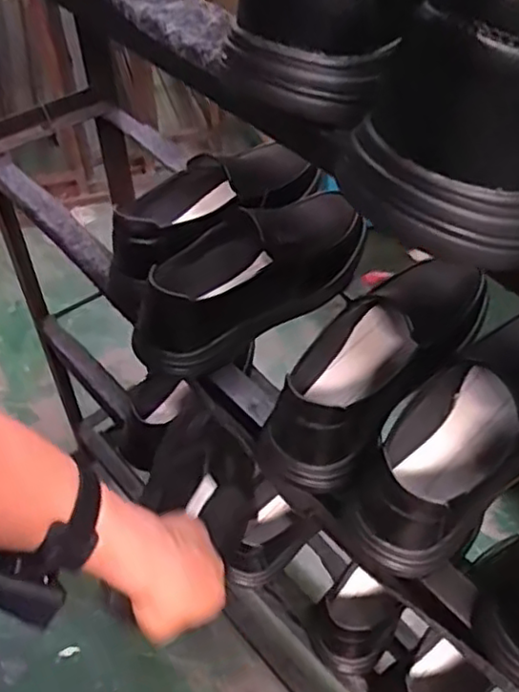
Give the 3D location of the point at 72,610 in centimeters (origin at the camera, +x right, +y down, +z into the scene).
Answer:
(-31.2, 44.2, 108.3)

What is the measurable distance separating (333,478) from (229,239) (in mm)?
244

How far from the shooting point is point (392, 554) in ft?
1.480

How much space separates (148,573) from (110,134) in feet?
1.996

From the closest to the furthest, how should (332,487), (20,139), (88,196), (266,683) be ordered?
(332,487) < (20,139) < (266,683) < (88,196)

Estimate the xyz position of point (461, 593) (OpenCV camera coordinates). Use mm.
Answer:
(144, 176, 468)

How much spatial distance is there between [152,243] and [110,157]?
0.356 meters

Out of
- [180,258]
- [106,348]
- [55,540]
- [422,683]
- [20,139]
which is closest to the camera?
[55,540]

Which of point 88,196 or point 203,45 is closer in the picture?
point 203,45

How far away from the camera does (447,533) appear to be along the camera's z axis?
0.448 metres

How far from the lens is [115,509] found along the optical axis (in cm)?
44.1

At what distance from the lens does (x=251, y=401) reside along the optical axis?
559 millimetres

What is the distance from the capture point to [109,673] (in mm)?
1043

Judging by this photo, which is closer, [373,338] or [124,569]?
[124,569]

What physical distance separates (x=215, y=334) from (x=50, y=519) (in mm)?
229

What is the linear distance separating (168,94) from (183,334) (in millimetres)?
1944

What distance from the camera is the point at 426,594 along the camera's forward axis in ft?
1.525

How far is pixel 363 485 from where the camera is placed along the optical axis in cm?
46.8

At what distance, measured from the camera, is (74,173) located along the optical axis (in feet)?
5.861

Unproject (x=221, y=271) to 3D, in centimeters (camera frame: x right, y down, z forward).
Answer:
(-3.7, -7.3, 63.6)

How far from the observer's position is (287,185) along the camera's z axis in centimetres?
67.3

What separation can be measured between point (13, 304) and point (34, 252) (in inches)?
8.76

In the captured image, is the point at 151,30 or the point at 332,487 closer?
the point at 151,30
